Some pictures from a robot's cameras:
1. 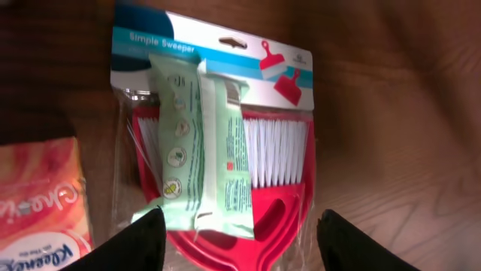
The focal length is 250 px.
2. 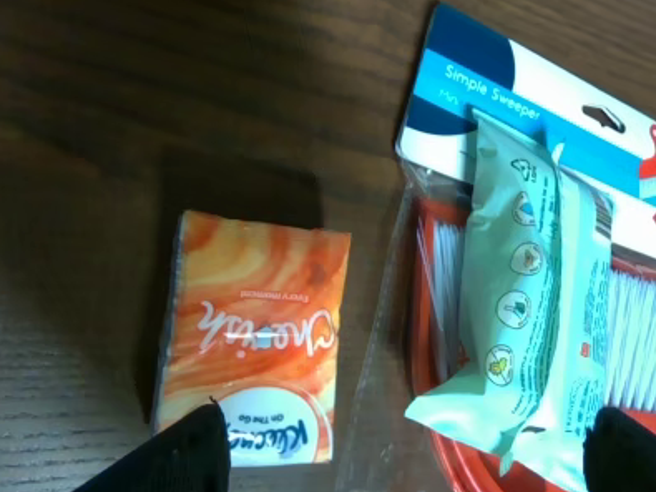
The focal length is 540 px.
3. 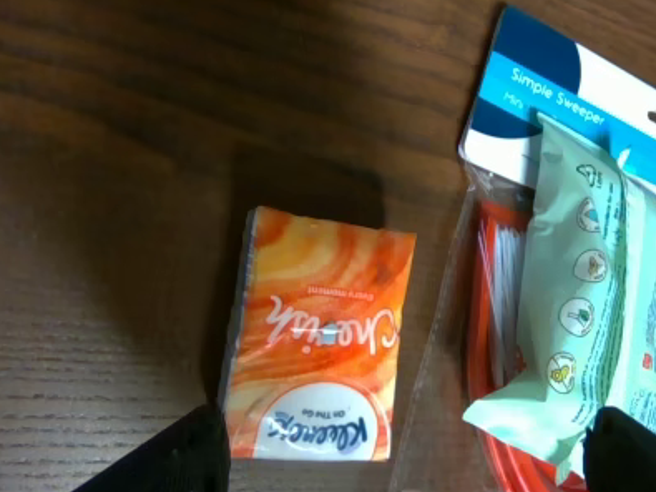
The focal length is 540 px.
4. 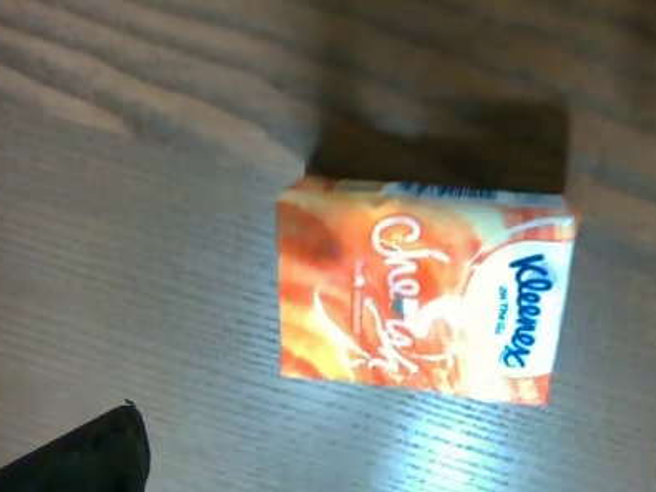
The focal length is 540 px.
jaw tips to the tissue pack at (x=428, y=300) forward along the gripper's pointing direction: 46mm
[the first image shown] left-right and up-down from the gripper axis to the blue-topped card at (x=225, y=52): 17mm left, 42mm up
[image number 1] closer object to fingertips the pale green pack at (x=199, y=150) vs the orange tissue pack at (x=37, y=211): the pale green pack
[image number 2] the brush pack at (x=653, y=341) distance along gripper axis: 138mm
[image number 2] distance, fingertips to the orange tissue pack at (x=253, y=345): 77mm
